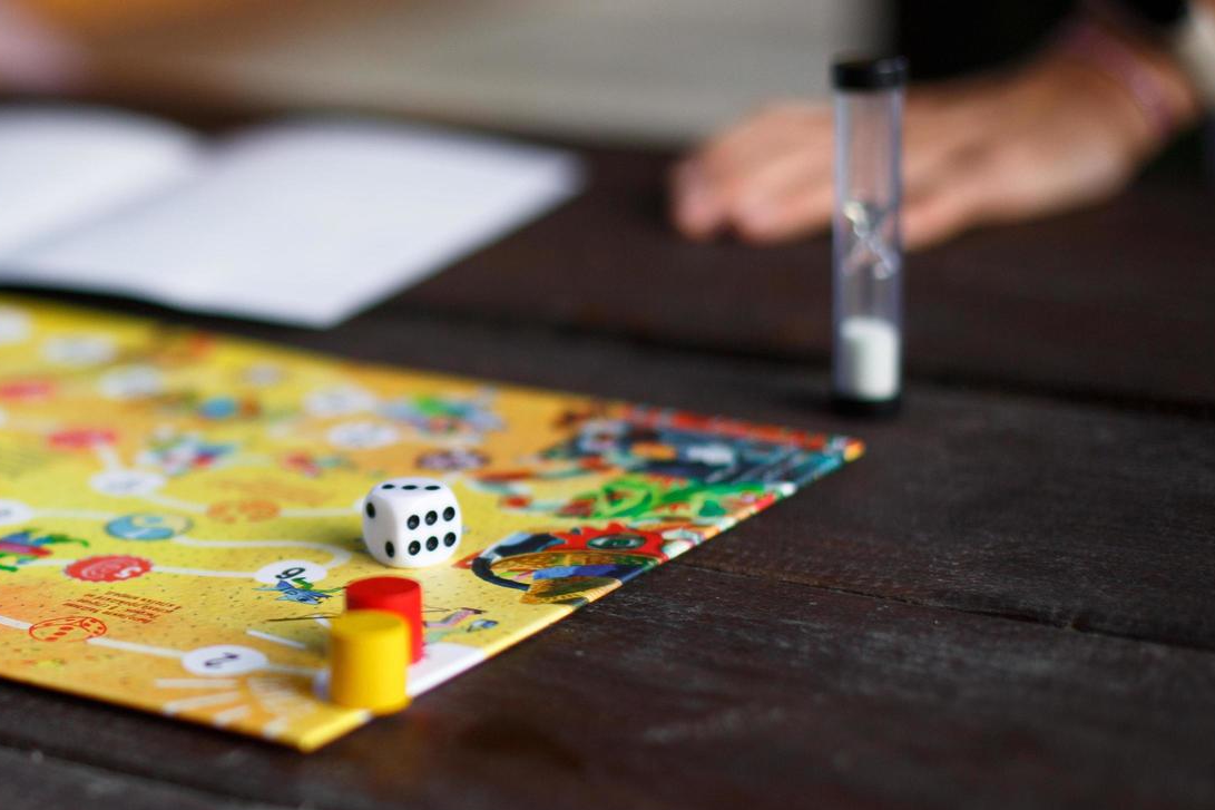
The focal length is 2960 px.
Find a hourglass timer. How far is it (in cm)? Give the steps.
Location: (869, 234)
Endpoints: (864, 413), (869, 58)
Size in pixels = √((869 - 864)² + (413 - 58)²) = 355 px
True size ≈ 9.0 cm
Distance = focal length × true size / size in pixels = 2960 × 9.0 / 355 = 75.0 cm
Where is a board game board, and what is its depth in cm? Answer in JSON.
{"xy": [114, 498], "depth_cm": 71.3}
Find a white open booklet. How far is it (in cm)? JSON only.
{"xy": [85, 212], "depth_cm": 93.1}
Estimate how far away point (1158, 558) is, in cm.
65.7
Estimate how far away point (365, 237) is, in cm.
89.0
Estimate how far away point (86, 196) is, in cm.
93.7
